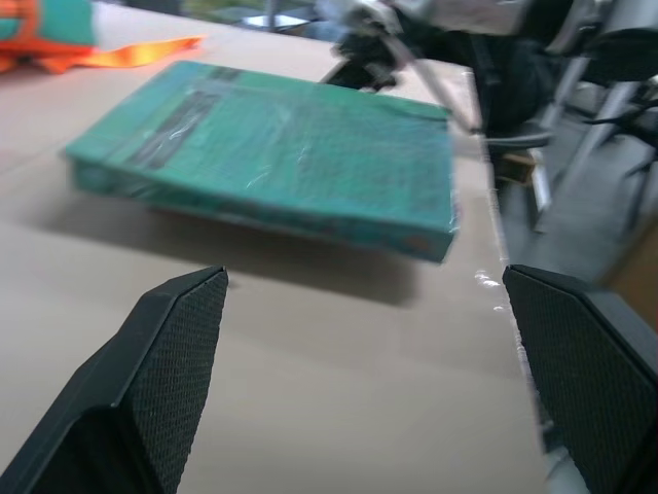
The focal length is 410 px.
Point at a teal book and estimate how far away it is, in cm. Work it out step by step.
Position in the image: (295, 156)
Endpoints: (102, 119), (451, 186)
Size in pixels = sqrt((451 - 102)**2 + (186 - 119)**2) = 355 px
Actual size ~ 23.1 cm
Depth = focal length * actual size / size in pixels = 410 * 23.1 / 355 = 26.7 cm
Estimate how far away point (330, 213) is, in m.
0.222
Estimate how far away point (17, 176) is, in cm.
28.2
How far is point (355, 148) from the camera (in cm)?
27.5
